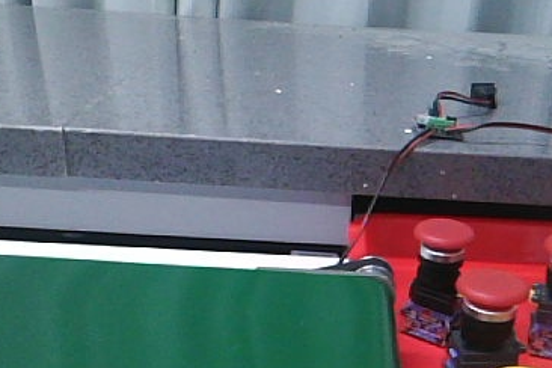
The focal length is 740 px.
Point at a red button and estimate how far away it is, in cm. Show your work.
Position in the image: (444, 234)
Endpoints: (415, 236), (474, 236)
Apparent size = 474 − 415 = 59 px
True size ≈ 3.6 cm
Distance = focal length × true size / apparent size = 740 × 3.6 / 59 = 45.2 cm
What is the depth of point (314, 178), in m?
0.569
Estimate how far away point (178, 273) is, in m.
0.409
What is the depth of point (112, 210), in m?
0.598
